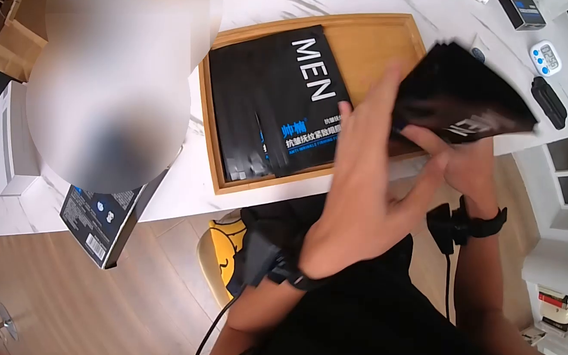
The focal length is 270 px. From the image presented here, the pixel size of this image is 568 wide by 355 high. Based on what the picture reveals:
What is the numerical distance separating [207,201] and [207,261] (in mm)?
377

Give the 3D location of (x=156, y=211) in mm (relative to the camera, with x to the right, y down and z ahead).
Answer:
(-158, 43, 300)

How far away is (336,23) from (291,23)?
55 mm

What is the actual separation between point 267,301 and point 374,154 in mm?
216

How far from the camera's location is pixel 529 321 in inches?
35.48

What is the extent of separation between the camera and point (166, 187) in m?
0.300

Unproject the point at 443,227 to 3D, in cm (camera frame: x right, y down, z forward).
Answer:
(18.5, 6.1, 26.7)

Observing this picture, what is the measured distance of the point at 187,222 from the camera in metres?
1.130

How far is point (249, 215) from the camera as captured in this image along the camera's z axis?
1.862 ft

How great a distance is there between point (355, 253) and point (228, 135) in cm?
17.5

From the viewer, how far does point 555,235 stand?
969 mm

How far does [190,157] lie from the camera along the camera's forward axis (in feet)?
0.981

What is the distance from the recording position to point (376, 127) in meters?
0.180

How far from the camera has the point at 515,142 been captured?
295mm

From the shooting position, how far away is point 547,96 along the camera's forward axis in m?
0.270

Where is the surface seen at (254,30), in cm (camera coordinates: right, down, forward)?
(-3.9, -17.2, 27.8)
